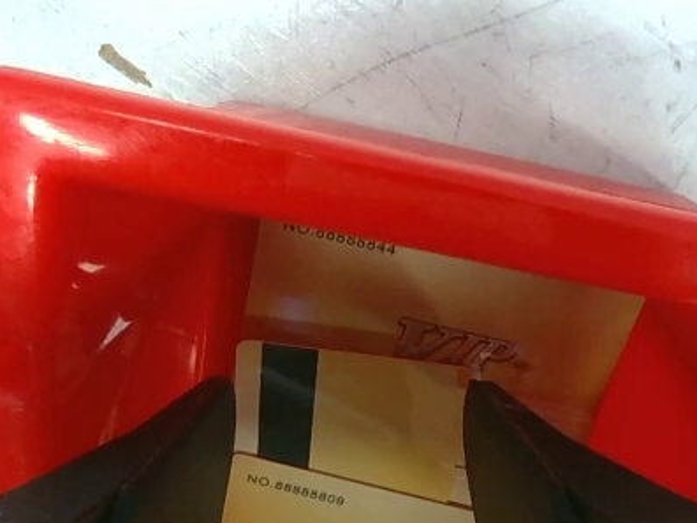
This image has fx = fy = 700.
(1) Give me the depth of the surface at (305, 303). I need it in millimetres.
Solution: around 154 millimetres
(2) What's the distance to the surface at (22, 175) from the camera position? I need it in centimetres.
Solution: around 7.7 centimetres
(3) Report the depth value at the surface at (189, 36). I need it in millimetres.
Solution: around 147 millimetres
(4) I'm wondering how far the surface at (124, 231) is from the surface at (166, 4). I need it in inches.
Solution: around 2.7 inches
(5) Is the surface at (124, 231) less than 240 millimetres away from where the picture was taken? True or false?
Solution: true
